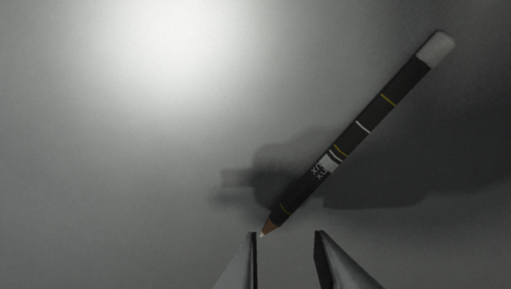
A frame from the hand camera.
**Question:** Next target the pencil: what gripper-frame move gets the fingertips there?
**Answer:** The fingertips need to go 3.5 centimetres right, 4.9 centimetres up and 2.0 centimetres forward.

**Question:** how far do I still have to push forward to be even with the surface at (x=254, y=162)
**Answer:** 3.0 centimetres in the pointing direction.

**Question:** Must the end effector translate rightward to align with the surface at (x=254, y=162)? Answer yes or no.
**Answer:** no

**Question:** In the photo, does the surface at (x=324, y=97) appear to the left of the hand? Answer yes or no.
**Answer:** no

**Question:** In the wrist camera, up or down from the end effector centerline, how far is the surface at (x=254, y=162)?
**Answer:** Approximately 2.6 centimetres up.

**Question:** What is the current distance between the fingertips and the surface at (x=261, y=267)?
**Answer:** The gap is 5.9 centimetres.

